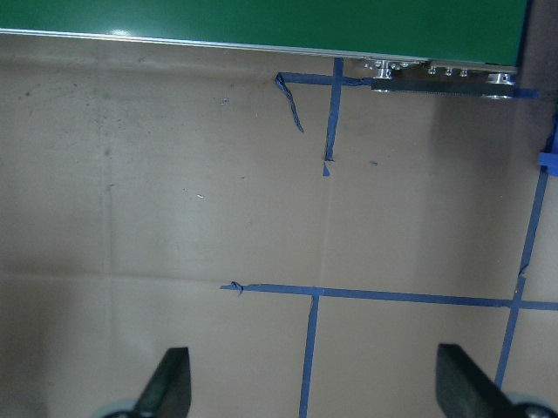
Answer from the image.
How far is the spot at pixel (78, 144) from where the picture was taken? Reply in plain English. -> Roughly 44.6 centimeters.
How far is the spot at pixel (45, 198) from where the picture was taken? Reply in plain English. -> Roughly 46.0 centimeters.
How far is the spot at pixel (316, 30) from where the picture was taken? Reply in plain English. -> Roughly 35.1 centimeters.
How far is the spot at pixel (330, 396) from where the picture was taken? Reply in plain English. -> Roughly 51.4 centimeters.
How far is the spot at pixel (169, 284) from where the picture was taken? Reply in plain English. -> Roughly 48.2 centimeters.
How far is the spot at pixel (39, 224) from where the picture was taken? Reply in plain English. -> Roughly 46.7 centimeters.
